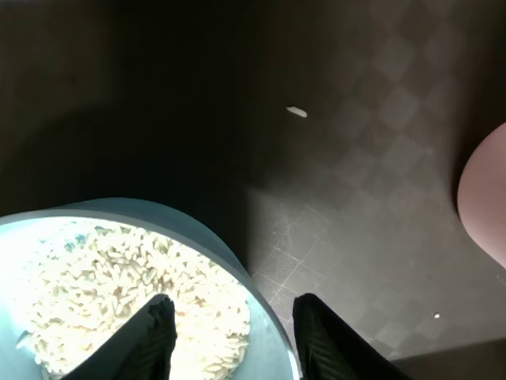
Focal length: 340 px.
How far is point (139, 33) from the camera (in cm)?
11.3
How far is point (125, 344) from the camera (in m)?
0.067
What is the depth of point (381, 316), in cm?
14.8
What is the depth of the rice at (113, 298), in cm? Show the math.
Actual span: about 8.2 cm
Edge pixels: (31, 298), (245, 300)
Apparent span = sqrt((245 - 31)^2 + (300 - 298)^2) = 214 px
Distance from the camera = focal length * actual span / apparent span = 340 * 8.2 / 214 = 13.0 cm
